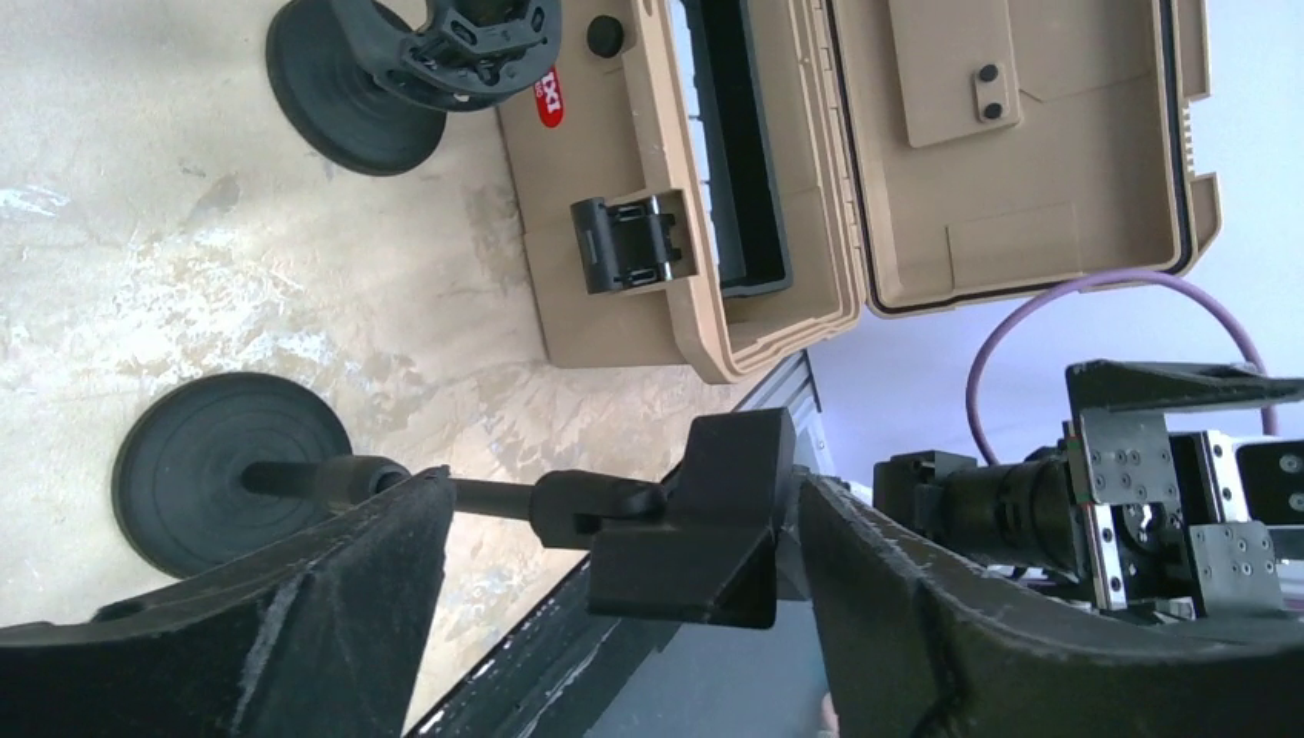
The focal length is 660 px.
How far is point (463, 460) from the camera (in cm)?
45.4
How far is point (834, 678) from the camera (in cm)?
11.4
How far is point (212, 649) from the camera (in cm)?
6.5
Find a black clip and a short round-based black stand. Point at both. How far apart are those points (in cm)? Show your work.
Black clip: pixel (626, 249), depth ≈ 38.3 cm
Short round-based black stand: pixel (242, 434), depth ≈ 33.4 cm
Gap in the image plane ≈ 21.9 cm
Depth gap = 38.3 - 33.4 = 4.9 cm
Total distance = √(gap in the image plane² + depth gap²) = √(21.9² + 4.9²) = 22.4 cm
